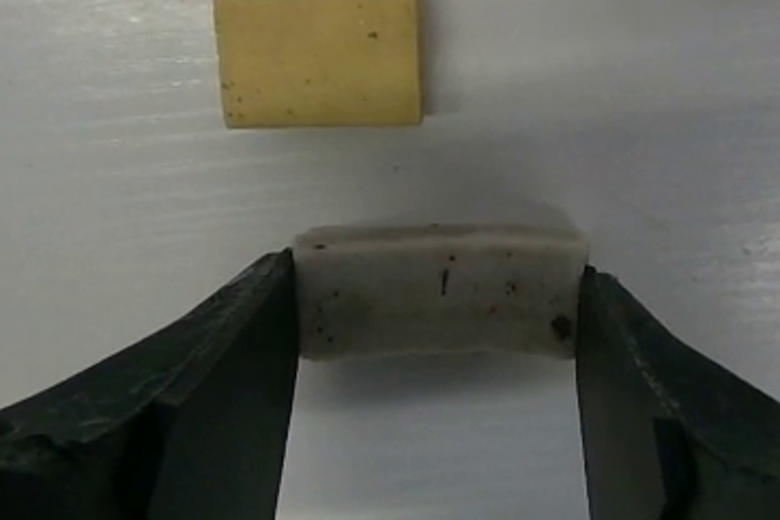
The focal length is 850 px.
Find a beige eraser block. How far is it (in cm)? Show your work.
Location: (308, 54)
Edges: (221, 61), (418, 56)
Span in pixels = sqrt((418 - 221)**2 + (61 - 56)**2) = 197 px
Actual span ~ 3.1 cm
Depth = focal length * actual span / span in pixels = 850 * 3.1 / 197 = 13.4 cm
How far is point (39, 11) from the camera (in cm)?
14.3
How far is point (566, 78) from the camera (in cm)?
14.5
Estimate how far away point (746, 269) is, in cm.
15.4
